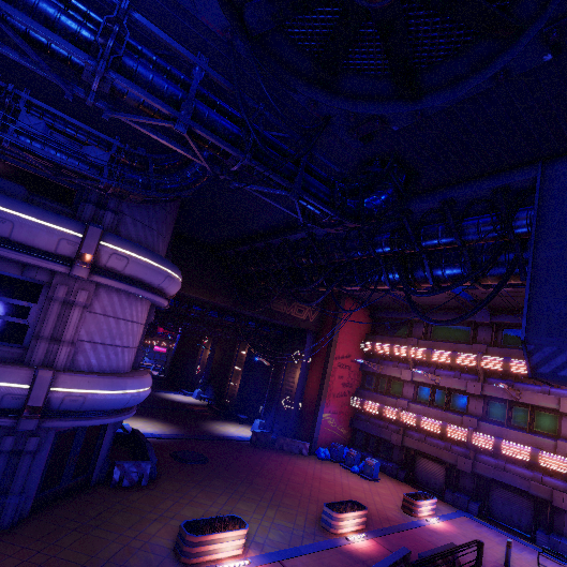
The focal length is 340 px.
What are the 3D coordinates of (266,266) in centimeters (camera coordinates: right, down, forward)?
(-94, -93, 2005)

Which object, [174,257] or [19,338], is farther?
[174,257]

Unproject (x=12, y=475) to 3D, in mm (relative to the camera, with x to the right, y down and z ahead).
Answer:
(-8186, 5854, 10664)

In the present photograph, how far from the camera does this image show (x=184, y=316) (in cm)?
2694

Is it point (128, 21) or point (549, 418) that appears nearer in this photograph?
point (128, 21)

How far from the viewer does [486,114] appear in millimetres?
7498

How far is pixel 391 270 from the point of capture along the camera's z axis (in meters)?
13.8

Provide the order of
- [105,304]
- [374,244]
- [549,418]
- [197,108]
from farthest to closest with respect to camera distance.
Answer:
1. [549,418]
2. [374,244]
3. [105,304]
4. [197,108]

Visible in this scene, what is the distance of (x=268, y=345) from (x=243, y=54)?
26.6m

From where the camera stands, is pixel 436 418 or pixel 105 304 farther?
pixel 436 418

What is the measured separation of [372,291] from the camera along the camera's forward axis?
1422 centimetres

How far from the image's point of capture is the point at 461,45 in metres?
5.65

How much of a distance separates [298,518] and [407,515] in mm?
6746

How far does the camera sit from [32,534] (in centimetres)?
1026

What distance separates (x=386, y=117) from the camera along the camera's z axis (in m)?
6.72

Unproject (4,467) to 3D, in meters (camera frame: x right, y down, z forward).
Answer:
(-8.27, 5.53, 10.51)

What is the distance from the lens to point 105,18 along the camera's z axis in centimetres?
541

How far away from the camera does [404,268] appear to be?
13315 millimetres

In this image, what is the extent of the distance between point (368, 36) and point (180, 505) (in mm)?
16186

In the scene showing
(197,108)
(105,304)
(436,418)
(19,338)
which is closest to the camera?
(197,108)

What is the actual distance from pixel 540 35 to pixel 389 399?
81.2 feet

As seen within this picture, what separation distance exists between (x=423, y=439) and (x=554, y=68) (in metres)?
22.7

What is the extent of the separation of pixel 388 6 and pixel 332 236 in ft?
31.9
